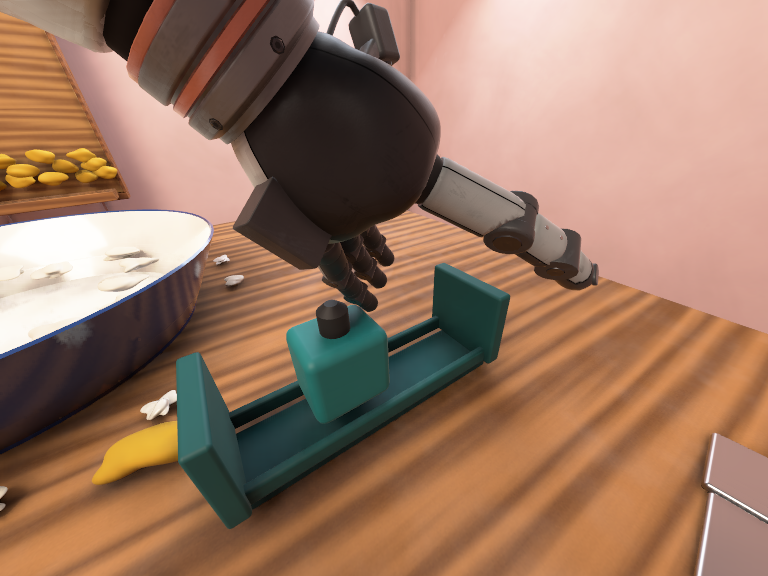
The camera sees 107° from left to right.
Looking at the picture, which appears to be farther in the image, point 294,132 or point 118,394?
point 118,394

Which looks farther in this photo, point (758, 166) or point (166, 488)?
point (758, 166)

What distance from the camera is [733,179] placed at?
0.808 meters

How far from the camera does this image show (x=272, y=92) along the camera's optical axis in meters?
0.087

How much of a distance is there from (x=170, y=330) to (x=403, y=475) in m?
0.332

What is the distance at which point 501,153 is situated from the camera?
53.79 inches

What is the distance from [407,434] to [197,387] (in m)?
0.172

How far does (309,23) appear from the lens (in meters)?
0.089

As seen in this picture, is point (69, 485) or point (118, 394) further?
point (118, 394)

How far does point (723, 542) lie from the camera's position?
17.9 cm

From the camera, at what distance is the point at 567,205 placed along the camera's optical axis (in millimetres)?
1193

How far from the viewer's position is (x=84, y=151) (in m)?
0.992

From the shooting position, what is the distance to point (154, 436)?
0.779 feet

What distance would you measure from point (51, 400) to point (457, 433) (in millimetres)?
366

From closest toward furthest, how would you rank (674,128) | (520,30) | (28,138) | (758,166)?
(758,166) < (674,128) < (28,138) < (520,30)

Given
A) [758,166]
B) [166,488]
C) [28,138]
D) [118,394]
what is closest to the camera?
[166,488]

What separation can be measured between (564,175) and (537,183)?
11.6cm

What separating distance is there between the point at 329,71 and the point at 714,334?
0.511 meters

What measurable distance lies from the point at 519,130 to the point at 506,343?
1272 millimetres

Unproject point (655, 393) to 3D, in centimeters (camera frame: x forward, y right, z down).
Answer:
(28.1, 26.8, 10.4)

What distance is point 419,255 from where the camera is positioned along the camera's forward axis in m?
0.586

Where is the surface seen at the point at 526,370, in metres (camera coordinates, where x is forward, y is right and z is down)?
(0.313, 0.156, 0.091)

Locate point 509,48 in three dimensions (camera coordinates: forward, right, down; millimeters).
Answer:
(1193, 525, -1002)
